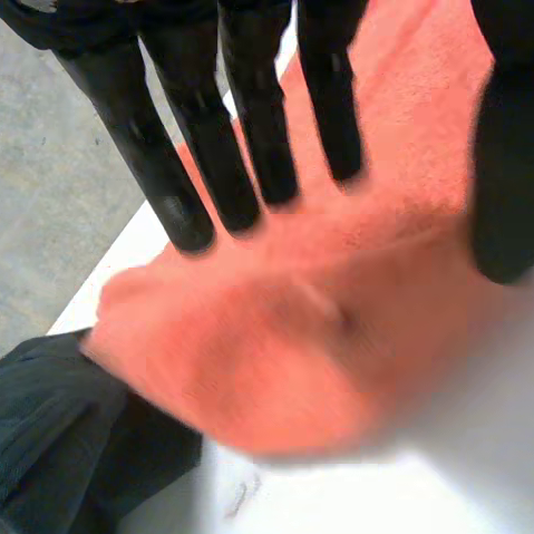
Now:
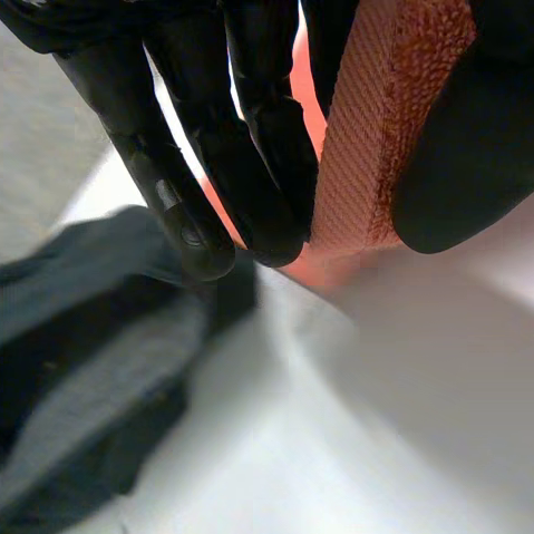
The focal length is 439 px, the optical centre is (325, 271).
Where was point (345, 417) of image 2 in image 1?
out of view
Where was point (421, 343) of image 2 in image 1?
out of view
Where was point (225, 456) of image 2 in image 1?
out of view
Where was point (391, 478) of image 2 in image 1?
out of view
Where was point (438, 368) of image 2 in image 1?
out of view
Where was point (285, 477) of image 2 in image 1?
out of view
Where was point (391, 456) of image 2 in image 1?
out of view
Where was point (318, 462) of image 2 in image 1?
out of view
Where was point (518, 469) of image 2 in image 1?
out of view
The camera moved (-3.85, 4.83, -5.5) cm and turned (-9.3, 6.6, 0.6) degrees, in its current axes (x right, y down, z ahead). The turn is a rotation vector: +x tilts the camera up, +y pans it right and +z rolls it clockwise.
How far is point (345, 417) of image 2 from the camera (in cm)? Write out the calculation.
Match in image 1: out of view, so can't triangulate
Depth by eye ≈ 21.6 cm
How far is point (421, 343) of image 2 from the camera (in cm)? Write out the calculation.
Match in image 1: out of view, so can't triangulate
Depth by eye ≈ 21.1 cm
